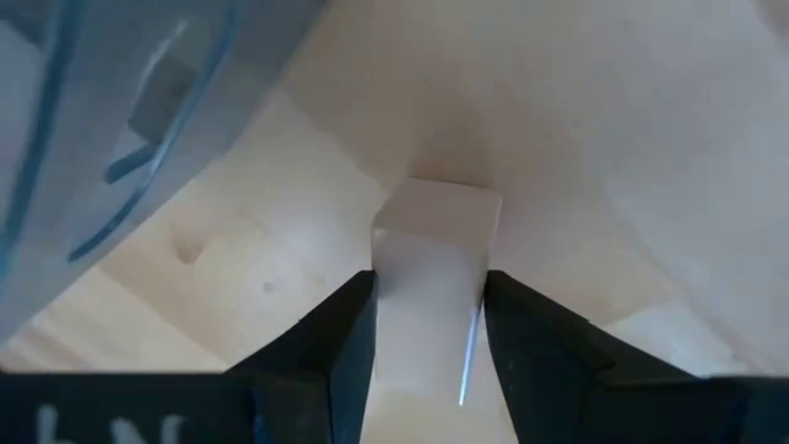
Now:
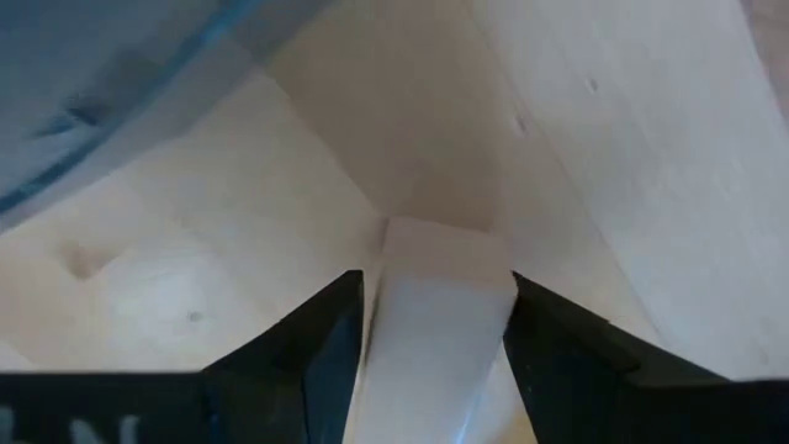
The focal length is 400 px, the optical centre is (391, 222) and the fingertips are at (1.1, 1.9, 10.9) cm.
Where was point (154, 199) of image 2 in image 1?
[224, 198]
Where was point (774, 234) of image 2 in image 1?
out of view
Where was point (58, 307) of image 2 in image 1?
[177, 285]
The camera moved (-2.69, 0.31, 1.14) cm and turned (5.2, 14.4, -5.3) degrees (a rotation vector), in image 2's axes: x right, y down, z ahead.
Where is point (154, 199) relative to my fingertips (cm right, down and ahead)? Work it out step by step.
Same point in image 1: (224, 198)
Lens distortion: small
Without the rotation = (224, 198) rotated by (-5.2, -14.4, 5.3) degrees = (92, 211)
Parallax in x = 92 - 154 = -62 px
Pixels from centre = 92 - 391 = -299 px
Depth = (focal length * move right - pixels from centre * move ahead) / parallax = (400 * (-2.69) - (-299) * 1.14) / (-62) = (-1076 - (-340.86)) / (-62) = -735.14 / (-62) = 11.9 cm
Right of the camera = (x - centre x) * depth / focal length = (154 - 391) * 11.9 / 400 = -7.1 cm
Down from the camera = (y - centre y) * depth / focal length = (199 - 222) * 11.9 / 400 = -0.7 cm
Offset = (right, down, depth) - fingertips = (-7.1, -0.7, 11.9) - (1.1, 1.9, 10.9) = (-8.2, -2.6, 1.0) cm
Would the fingertips close on that exact spot? no
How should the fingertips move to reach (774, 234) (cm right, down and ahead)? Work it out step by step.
Same point in image 1: out of view, so can't triangulate
Depth ~ 10.5 cm
Right of the camera = (x - centre x) * depth / focal length = (774 - 391) * 10.5 / 400 = 10.1 cm
Down from the camera = (y - centre y) * depth / focal length = (234 - 222) * 10.5 / 400 = 0.3 cm
Offset = (right, down, depth) - fingertips = (10.1, 0.3, 10.5) - (1.1, 1.9, 10.9) = (9.0, -1.6, -0.4) cm
Would the fingertips close on that exact spot? no
